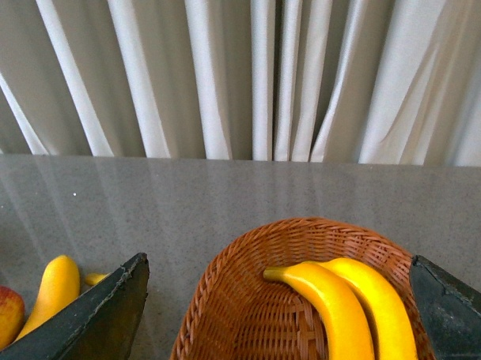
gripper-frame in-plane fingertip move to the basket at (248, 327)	left: 1 centimetre and down: 21 centimetres
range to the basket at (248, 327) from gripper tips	25 centimetres
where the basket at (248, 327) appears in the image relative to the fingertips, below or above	below
